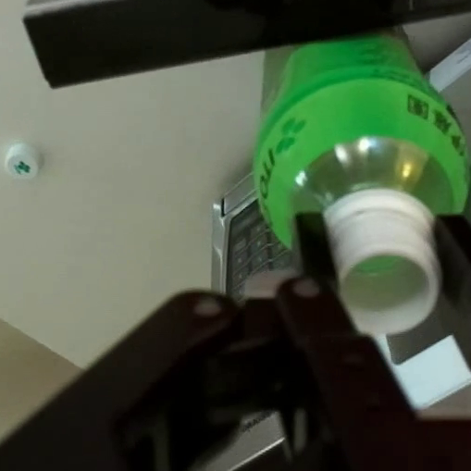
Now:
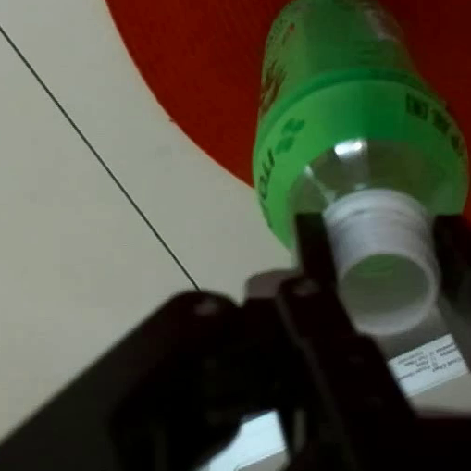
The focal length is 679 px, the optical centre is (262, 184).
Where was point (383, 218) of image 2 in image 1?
moved
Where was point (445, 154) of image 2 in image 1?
moved
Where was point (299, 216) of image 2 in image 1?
on the gripper
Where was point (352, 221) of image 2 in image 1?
moved
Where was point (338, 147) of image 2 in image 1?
moved
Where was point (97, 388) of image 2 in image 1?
on the gripper
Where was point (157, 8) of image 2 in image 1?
out of view
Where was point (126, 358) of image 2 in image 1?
on the gripper
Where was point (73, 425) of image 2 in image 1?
on the gripper
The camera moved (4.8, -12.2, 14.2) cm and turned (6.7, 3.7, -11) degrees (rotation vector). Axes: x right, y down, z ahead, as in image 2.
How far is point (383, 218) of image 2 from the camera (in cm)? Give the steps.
Same point in image 1: it moved, so can't triangulate
Depth: about 16.3 cm
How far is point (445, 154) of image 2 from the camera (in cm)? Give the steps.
Same point in image 1: it moved, so can't triangulate
Depth: about 18.9 cm
